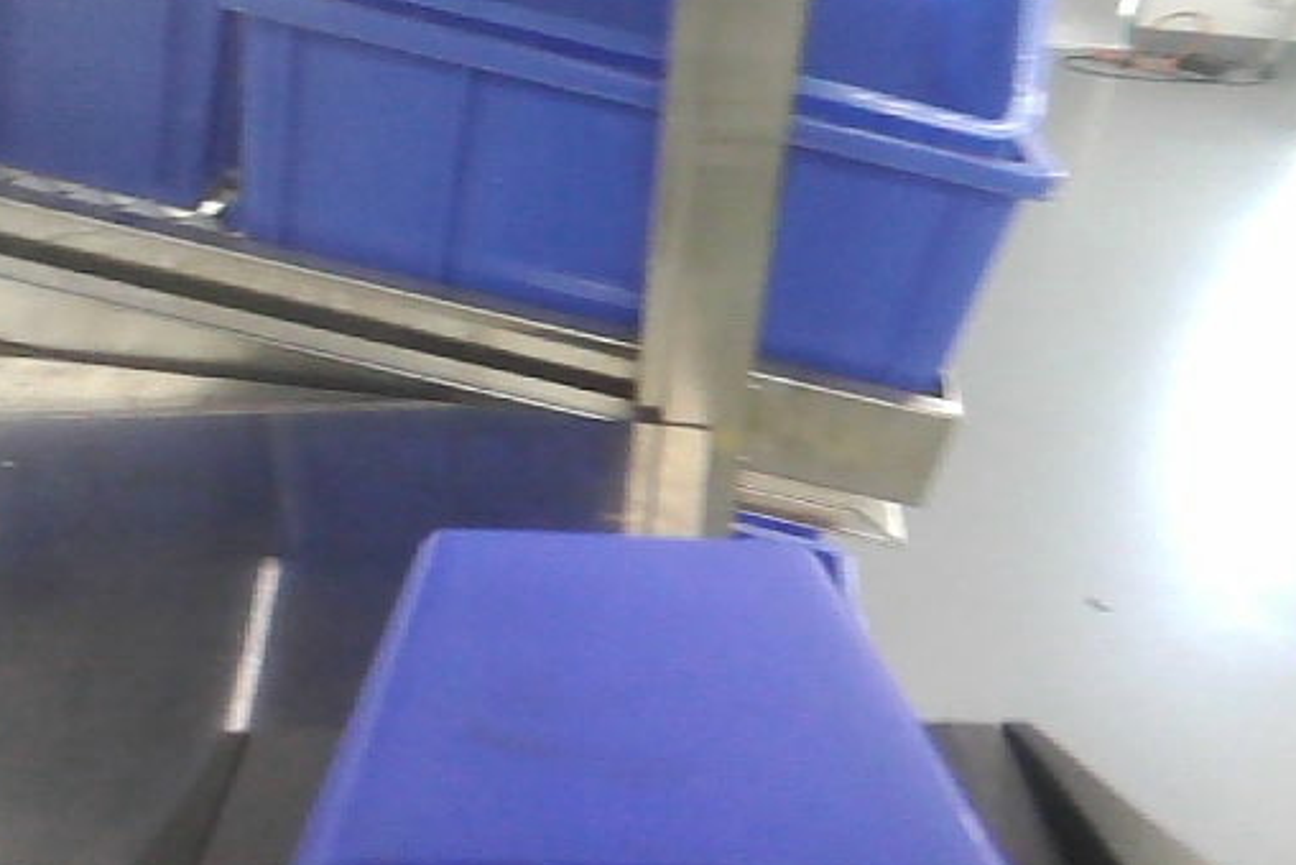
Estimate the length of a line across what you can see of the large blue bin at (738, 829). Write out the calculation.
True size ≈ 3.8 cm
Edges: (307, 829), (980, 829)
Size in pixels = 980 - 307 = 673 px
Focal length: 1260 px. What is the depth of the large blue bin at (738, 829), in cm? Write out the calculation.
Distance from the camera = focal length × true size / size in pixels = 1260 × 3.8 / 673 = 7.1 cm
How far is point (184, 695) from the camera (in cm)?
48.0
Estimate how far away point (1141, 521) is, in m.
2.148
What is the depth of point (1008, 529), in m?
2.099
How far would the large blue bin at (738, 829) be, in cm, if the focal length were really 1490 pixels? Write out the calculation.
Distance from the camera = focal length × true size / size in pixels = 1490 × 3.8 / 673 = 8.4 cm
